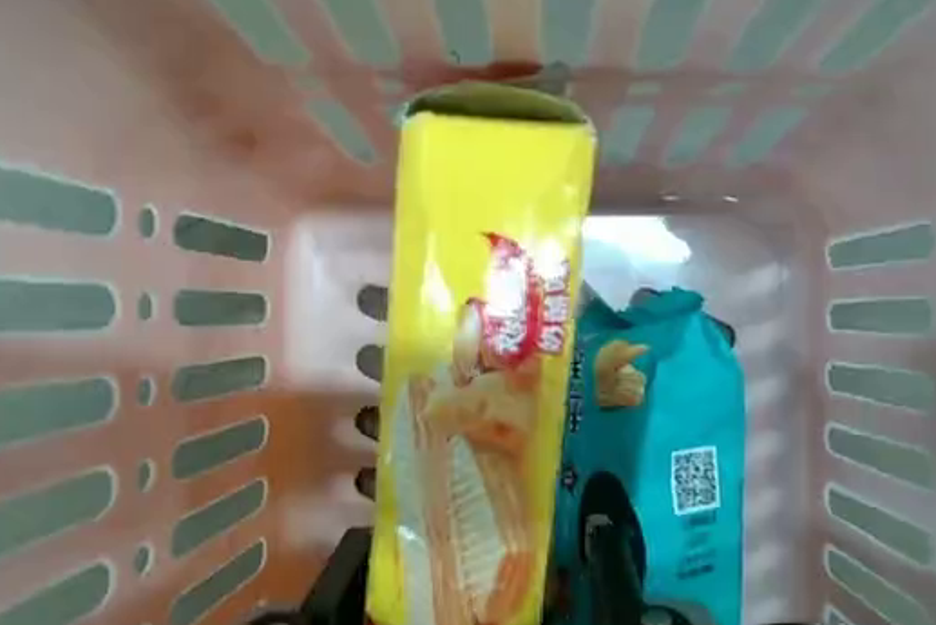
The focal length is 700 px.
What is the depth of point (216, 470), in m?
0.166
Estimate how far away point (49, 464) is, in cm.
11.2
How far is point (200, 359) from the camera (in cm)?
15.8
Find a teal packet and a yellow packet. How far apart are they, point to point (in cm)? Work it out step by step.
Teal packet: at (654, 439), depth ≈ 16.0 cm
Yellow packet: at (496, 160), depth ≈ 10.3 cm
Gap in the image plane ≈ 6.1 cm
Depth gap = 16.0 - 10.3 = 5.7 cm
Distance = √(gap in the image plane² + depth gap²) = √(6.1² + 5.7²) = 8.3 cm
